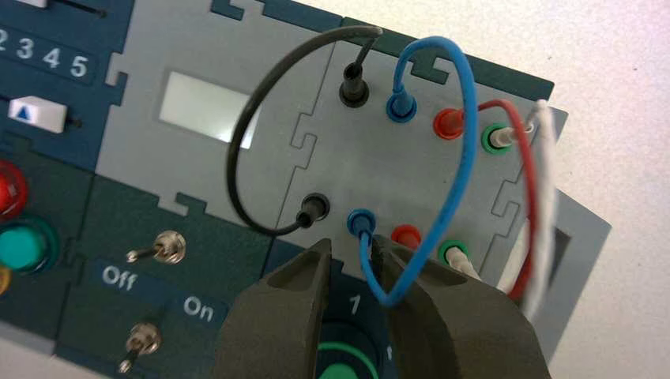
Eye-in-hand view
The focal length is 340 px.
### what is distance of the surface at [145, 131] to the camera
16.7 centimeters

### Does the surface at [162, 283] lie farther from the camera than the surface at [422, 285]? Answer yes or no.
yes

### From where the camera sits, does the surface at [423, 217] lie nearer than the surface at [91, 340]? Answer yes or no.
yes

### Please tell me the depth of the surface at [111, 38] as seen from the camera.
16.4 centimeters

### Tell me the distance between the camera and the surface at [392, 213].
15.9 centimeters

